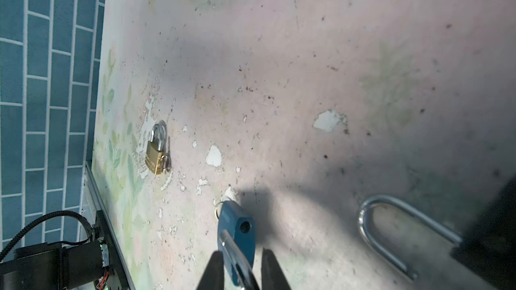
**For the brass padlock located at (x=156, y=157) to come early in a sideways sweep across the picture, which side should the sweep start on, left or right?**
left

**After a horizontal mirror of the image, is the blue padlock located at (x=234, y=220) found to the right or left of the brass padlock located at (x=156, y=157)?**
left

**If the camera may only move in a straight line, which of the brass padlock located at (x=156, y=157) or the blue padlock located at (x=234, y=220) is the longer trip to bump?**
the brass padlock

